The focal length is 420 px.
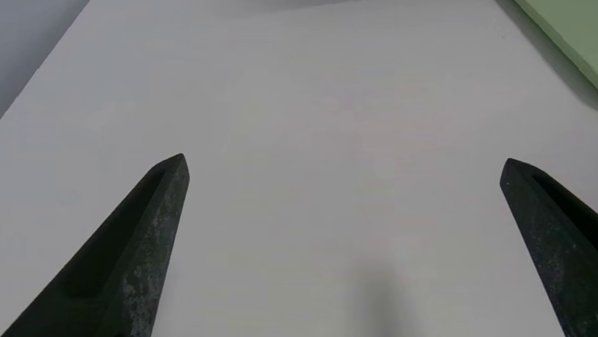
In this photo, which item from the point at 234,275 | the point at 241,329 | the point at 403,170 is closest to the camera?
the point at 241,329

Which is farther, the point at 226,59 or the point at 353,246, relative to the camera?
the point at 226,59

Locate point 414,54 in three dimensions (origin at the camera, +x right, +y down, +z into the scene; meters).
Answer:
(0.086, -0.084, 0.313)

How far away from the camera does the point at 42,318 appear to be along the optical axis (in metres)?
0.069

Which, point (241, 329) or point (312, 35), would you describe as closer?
point (241, 329)

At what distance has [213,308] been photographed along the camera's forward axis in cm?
19.0

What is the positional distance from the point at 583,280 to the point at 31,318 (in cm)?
10.2

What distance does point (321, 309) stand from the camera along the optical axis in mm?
181

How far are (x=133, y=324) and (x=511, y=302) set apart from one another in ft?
0.497

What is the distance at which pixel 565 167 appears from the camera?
0.216 metres

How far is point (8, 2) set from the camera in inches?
15.59

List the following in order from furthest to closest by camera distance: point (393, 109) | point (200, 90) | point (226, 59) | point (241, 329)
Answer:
point (226, 59)
point (200, 90)
point (393, 109)
point (241, 329)

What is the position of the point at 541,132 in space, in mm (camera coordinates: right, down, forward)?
(138, -21, 237)

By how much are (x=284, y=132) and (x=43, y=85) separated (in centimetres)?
23.5

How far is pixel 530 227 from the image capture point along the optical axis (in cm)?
10.4

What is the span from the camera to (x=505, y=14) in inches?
13.24

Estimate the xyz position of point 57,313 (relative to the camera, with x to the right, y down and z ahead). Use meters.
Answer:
(-0.040, 0.024, 0.070)

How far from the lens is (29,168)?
28.5cm

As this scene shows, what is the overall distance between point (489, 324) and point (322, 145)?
0.445 ft

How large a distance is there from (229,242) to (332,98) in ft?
0.420

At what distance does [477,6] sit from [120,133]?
11.81 inches

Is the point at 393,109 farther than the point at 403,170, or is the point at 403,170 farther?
the point at 393,109

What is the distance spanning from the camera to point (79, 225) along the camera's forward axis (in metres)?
0.240
